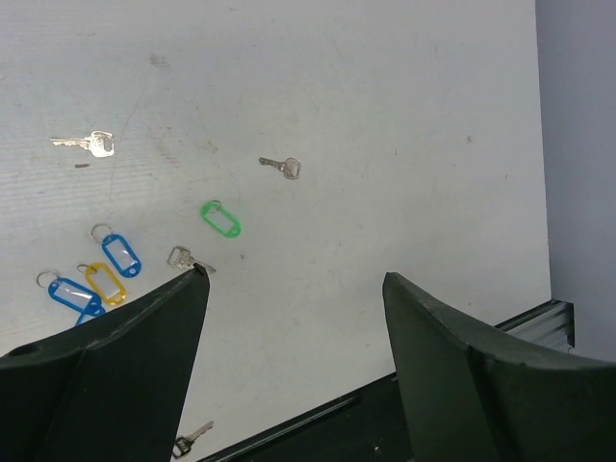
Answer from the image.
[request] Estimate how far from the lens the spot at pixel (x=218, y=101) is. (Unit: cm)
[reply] about 41.1 cm
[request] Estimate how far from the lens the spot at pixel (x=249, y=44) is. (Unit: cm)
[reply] about 42.1 cm
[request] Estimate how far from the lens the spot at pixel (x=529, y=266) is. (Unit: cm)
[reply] about 67.2 cm
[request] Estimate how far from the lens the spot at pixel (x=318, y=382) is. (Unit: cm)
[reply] about 49.7 cm
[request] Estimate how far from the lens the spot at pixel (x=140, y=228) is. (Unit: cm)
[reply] about 38.7 cm
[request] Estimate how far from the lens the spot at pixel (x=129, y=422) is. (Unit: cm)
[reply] about 8.7 cm
